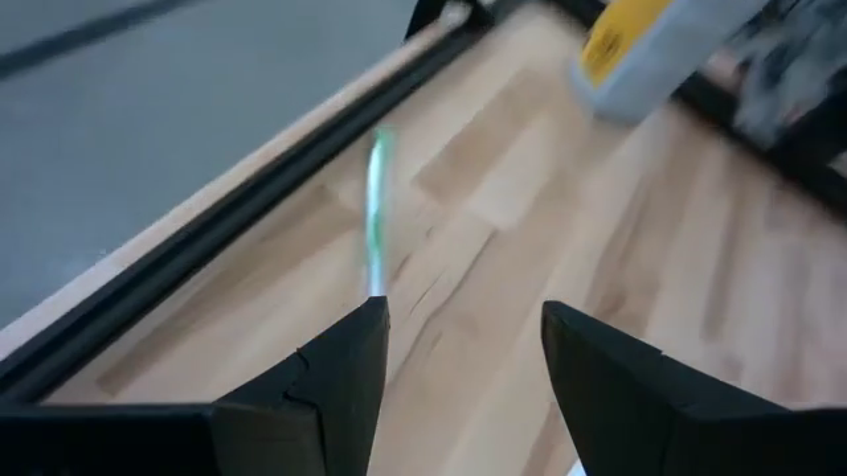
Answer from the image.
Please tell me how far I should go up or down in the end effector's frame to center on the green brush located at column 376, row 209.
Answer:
1.0 inches down
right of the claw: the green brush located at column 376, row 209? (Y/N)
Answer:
N
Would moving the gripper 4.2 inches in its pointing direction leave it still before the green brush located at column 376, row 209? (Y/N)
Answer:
Y
